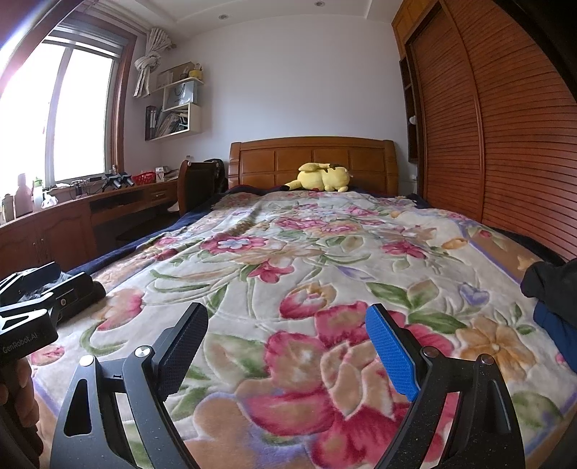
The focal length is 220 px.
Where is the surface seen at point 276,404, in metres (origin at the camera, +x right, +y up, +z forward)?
(-0.009, -0.160, 0.182)

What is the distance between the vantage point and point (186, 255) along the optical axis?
592 millimetres

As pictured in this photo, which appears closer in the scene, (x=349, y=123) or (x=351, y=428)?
(x=351, y=428)

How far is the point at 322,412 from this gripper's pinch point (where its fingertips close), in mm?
135

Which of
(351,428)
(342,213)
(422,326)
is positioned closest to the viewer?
(351,428)

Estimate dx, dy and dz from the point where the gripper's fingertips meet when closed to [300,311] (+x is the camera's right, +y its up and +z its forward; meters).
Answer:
(0.022, -0.069, 0.213)

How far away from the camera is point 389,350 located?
8.2cm

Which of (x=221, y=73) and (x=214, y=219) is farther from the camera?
(x=221, y=73)

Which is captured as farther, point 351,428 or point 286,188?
point 286,188

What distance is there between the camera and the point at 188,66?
4.904 ft

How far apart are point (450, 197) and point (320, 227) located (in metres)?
0.82

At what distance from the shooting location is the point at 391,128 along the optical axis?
61.96 inches

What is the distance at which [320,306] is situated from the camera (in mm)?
355

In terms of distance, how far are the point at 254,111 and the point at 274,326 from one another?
6.270 feet

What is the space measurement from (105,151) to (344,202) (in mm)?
1909

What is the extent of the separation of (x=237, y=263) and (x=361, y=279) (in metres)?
0.29

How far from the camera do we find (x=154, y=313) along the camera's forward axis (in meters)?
0.33

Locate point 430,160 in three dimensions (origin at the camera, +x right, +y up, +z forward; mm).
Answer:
(959, 563, 1185)

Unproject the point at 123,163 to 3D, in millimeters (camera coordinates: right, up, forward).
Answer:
(-1373, 688, 1430)

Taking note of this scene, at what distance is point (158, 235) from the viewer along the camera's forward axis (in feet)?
2.64

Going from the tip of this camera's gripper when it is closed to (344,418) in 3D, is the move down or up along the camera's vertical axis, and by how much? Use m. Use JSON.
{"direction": "down", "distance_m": 0.126}

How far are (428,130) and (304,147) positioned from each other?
98.3 cm

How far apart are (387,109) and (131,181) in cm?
215.9

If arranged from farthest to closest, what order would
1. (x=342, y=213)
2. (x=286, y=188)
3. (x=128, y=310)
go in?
1. (x=286, y=188)
2. (x=342, y=213)
3. (x=128, y=310)

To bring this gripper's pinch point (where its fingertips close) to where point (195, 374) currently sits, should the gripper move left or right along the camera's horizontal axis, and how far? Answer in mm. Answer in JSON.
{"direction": "left", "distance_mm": 109}

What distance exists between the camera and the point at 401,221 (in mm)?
869

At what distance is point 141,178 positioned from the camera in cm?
146.8
